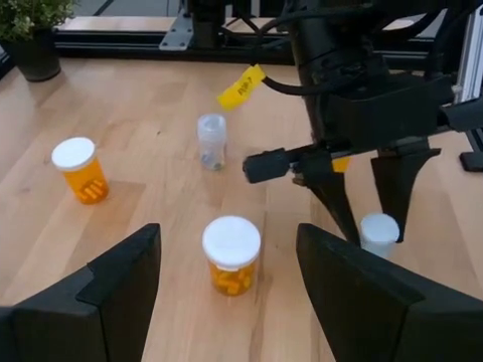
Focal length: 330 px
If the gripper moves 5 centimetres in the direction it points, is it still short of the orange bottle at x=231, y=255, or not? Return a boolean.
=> True
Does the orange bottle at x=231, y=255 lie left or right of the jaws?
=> right
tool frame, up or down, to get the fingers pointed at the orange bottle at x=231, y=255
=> Down
